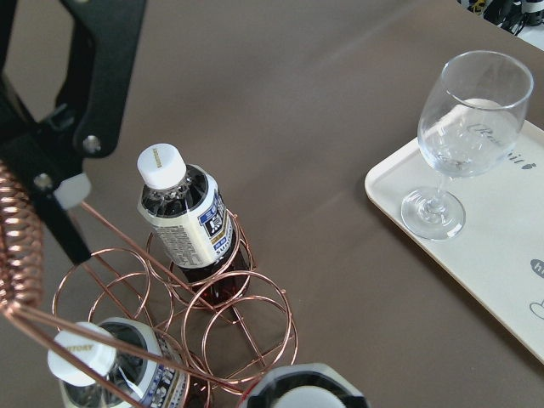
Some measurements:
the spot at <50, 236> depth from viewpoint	0.511 metres
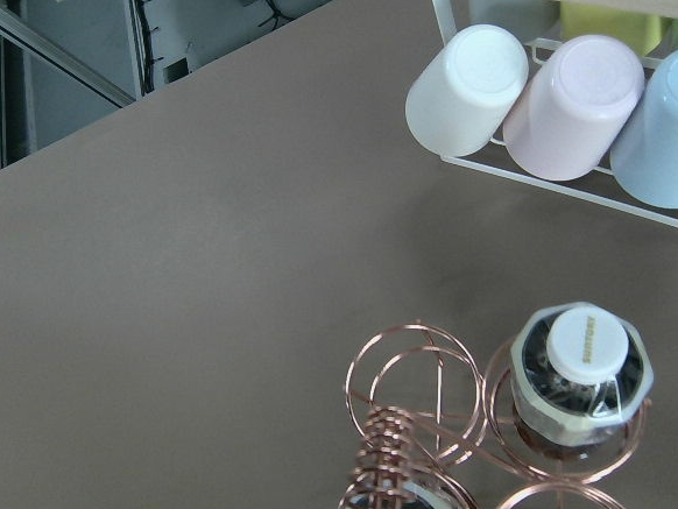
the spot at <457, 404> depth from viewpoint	0.461 metres
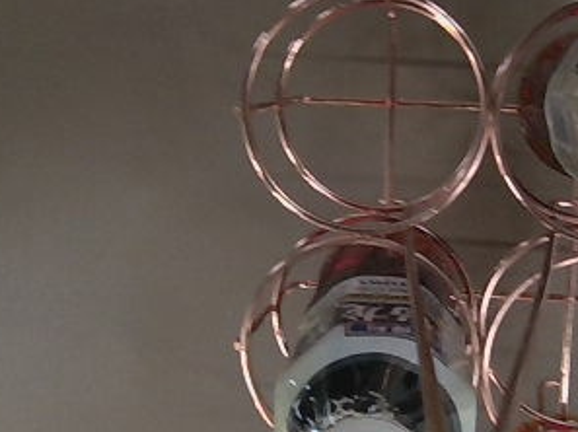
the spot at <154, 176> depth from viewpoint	0.488 metres
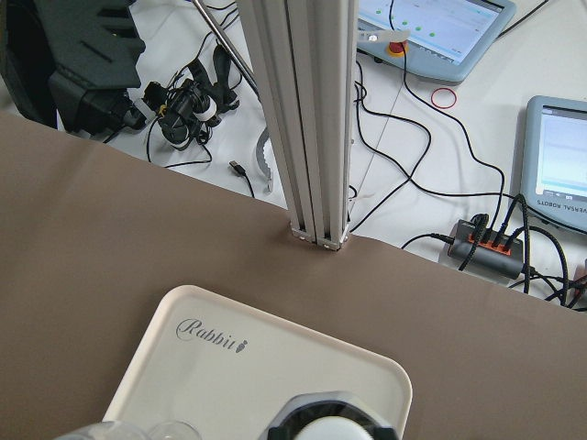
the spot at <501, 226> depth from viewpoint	0.574 metres
